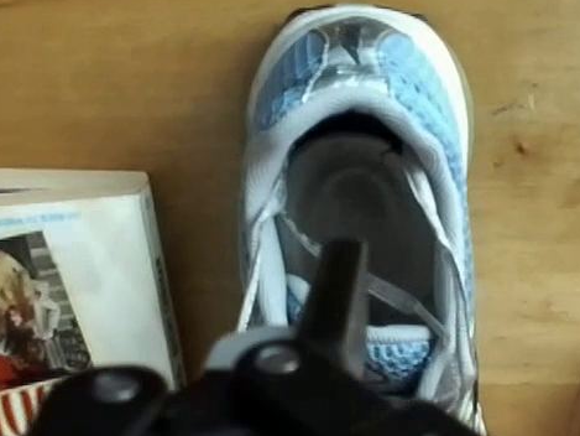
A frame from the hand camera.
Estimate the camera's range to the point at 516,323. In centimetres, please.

37.5 centimetres

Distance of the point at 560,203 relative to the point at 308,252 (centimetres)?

11.3 centimetres

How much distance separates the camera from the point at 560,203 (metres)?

0.357 metres

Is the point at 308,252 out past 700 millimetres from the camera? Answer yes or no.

no

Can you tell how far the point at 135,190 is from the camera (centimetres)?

33.8 centimetres

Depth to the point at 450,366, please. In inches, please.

10.7 inches

